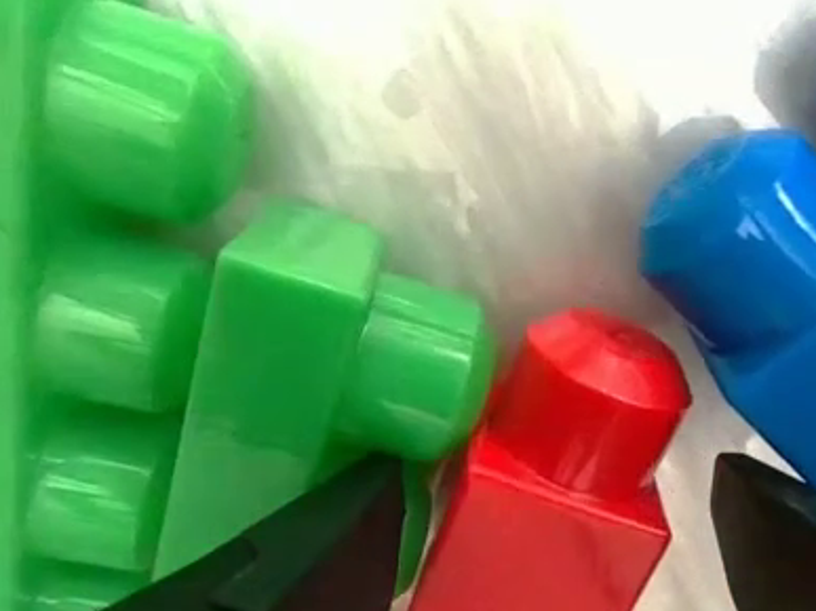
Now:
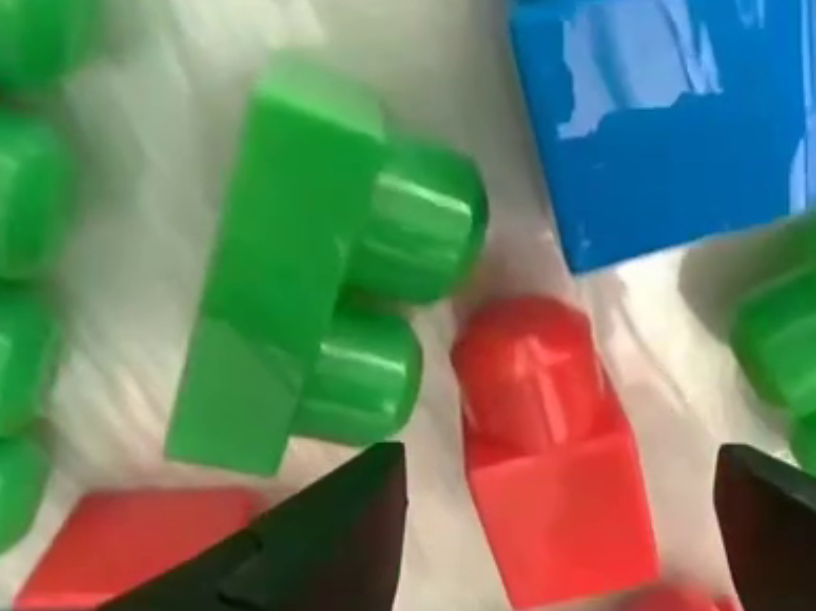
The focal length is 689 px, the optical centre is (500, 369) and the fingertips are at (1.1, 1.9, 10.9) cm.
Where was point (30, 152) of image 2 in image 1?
[179, 286]
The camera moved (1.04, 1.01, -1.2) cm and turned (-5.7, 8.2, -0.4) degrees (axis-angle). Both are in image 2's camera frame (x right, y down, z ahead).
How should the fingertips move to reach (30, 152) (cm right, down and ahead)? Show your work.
In image 1: (179, 286)
Lens distortion: small
Corrected for the turn = (179, 286) rotated by (5.7, -8.2, 0.4) degrees = (43, 202)
Parallax in y = 202 - 152 = 50 px
Pixels from centre = 202 - 369 = -167 px
Depth = (focal length * move down - pixels from centre * move ahead) / parallax = (689 * 1.01 - (-167) * (-1.2)) / 50 = (695.89 - 200.4) / 50 = 495.49 / 50 = 9.9 cm
Right of the camera: about -6.9 cm
Down from the camera: about -3.2 cm
Offset = (right, down, depth) - fingertips = (-6.9, -3.2, 9.9) - (1.1, 1.9, 10.9) = (-8.0, -5.1, -1.0) cm
Between the fingers? no
